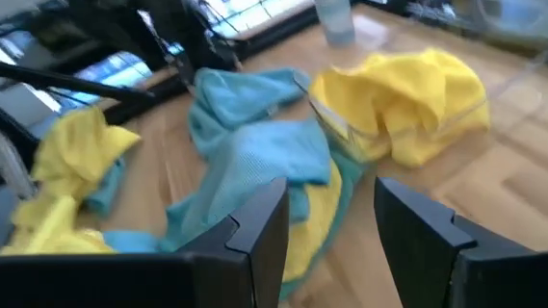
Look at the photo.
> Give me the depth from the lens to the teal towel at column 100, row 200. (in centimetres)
42.6 cm
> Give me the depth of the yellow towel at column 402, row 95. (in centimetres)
33.7 cm
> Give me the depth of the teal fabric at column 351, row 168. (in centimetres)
31.6 cm
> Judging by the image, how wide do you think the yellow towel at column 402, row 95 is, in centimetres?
12.1 cm
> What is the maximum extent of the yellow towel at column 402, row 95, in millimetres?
173 mm
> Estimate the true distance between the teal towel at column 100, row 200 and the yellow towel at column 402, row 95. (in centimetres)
41.8 cm
